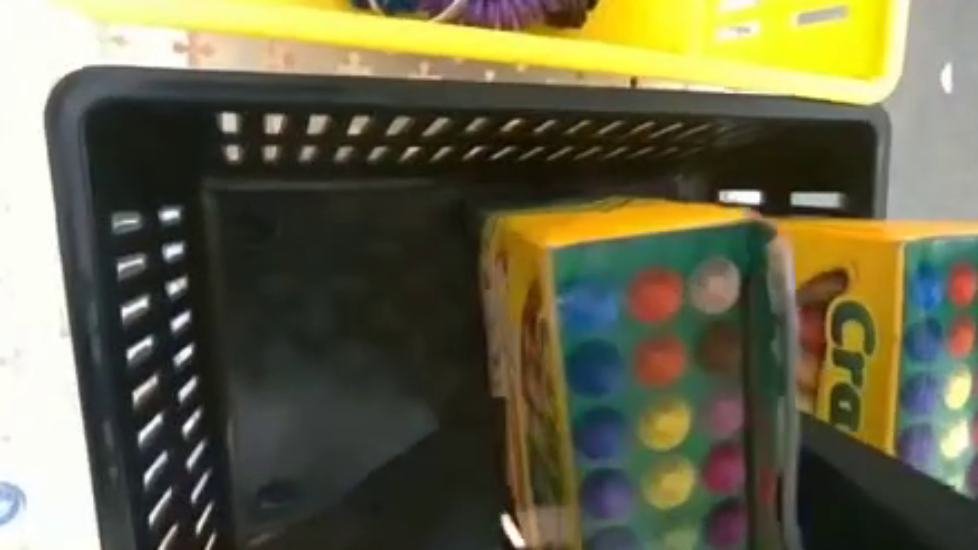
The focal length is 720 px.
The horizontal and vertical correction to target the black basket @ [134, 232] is 8.1 cm left and 2.6 cm up.
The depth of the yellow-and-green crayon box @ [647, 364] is 8.1 cm.
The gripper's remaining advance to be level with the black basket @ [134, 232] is 1.5 cm.
